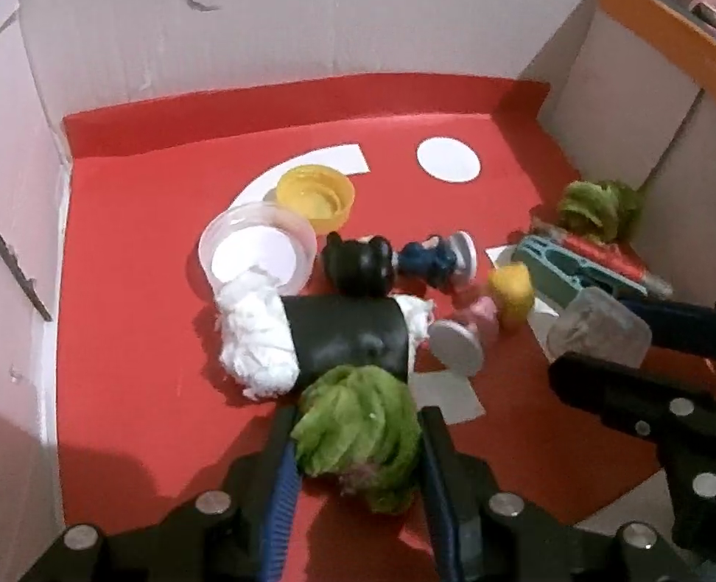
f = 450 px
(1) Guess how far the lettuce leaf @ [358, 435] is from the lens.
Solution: 4.0in
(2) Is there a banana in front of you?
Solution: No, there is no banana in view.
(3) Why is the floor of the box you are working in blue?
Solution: It isn't blue; it's red.
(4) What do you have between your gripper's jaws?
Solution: A green, leafy-looking clump is between the jaws.
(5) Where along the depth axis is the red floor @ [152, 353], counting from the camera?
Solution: 5.3in
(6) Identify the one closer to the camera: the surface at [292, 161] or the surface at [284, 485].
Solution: the surface at [284, 485]
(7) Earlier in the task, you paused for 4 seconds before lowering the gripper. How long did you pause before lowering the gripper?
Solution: 4 seconds
